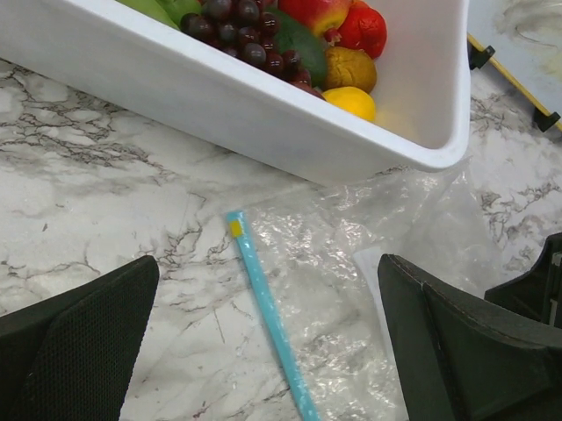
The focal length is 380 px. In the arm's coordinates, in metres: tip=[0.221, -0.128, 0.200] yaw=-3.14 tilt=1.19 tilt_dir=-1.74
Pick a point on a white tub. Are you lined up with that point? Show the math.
White tub: pixel (84, 41)
Spot straight below the gripper: (185, 296)
Error right in the picture ≈ -0.090 m
Error up in the picture ≈ 0.145 m
Picture right, in the arm's axes = (cos(yaw), sin(yaw)) = (cos(-3.14), sin(-3.14)) = (-1.000, -0.002)
Picture up, in the arm's axes = (-sin(yaw), cos(yaw)) = (0.002, -1.000)
Move = error right * picture right + error up * picture up = -0.090 * (-1.000, -0.002) + 0.145 * (0.002, -1.000) = (0.090, -0.145) m
Target = tip + move = (0.221, -0.128) + (0.090, -0.145) = (0.311, -0.273) m
Distance to move = sqrt(0.090^2 + (-0.145)^2) = 0.171 m
Lined up (within 0.02 m)? 0.171 >= 0.02, so no
